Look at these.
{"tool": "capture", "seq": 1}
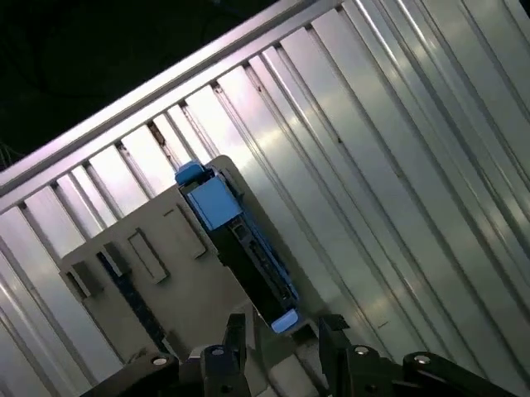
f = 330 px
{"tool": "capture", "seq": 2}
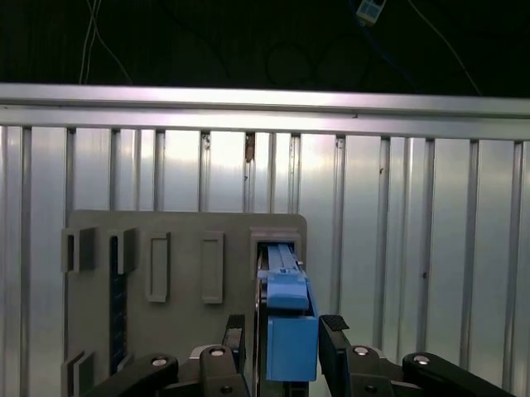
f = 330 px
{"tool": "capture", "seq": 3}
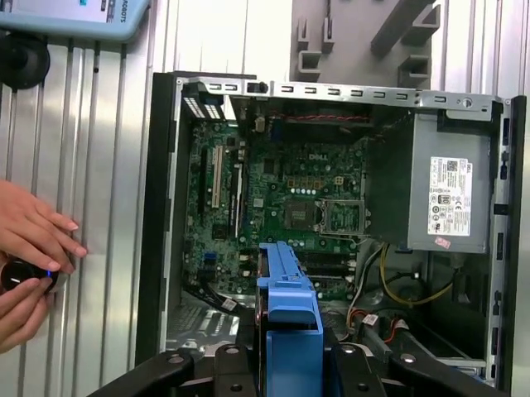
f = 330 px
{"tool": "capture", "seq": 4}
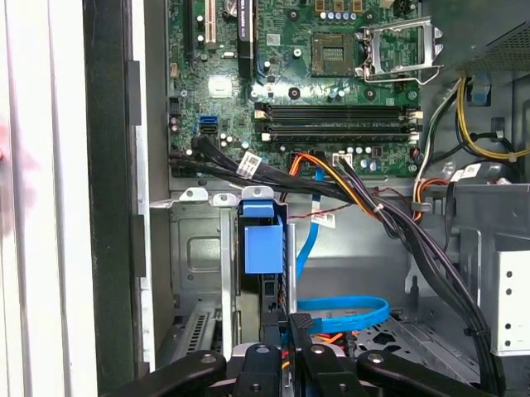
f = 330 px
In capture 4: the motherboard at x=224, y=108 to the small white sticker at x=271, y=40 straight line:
8 centimeters
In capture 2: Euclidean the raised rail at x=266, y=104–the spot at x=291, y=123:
3 centimeters
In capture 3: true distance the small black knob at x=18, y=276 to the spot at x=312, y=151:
43 centimeters
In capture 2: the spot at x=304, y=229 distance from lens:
29 centimeters
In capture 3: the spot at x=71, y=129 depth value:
49 centimeters
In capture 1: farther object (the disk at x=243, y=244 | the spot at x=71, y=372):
the spot at x=71, y=372
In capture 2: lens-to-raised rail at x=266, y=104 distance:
29 centimeters
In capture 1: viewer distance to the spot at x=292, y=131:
36 centimeters
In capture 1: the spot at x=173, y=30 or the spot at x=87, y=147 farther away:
the spot at x=173, y=30
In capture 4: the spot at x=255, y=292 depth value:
19 centimeters
